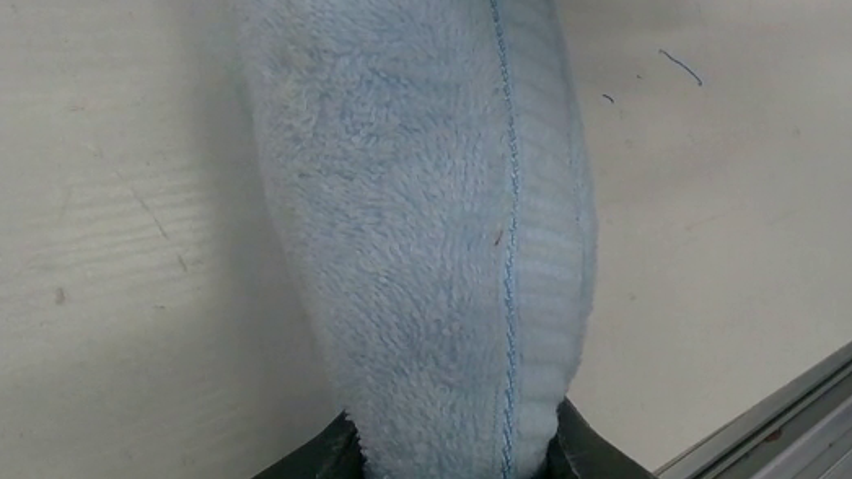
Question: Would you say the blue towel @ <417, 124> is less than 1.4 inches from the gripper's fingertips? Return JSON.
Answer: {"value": false}

